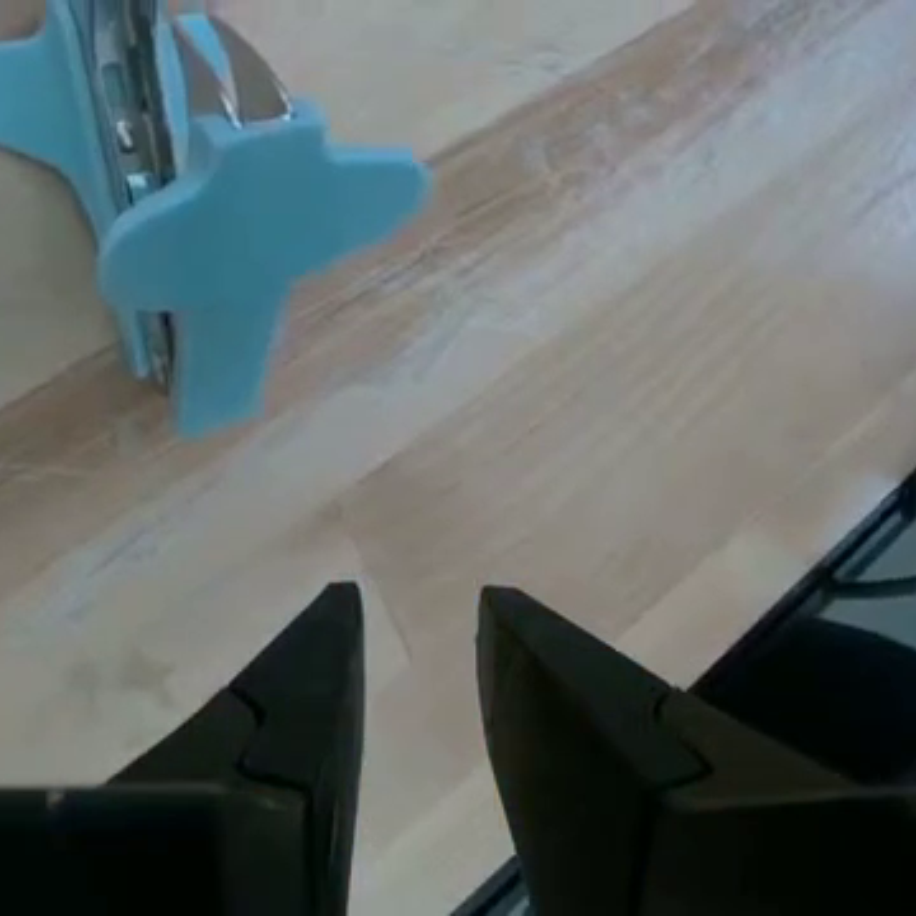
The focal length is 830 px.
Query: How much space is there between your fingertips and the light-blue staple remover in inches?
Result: About 2.4 in.
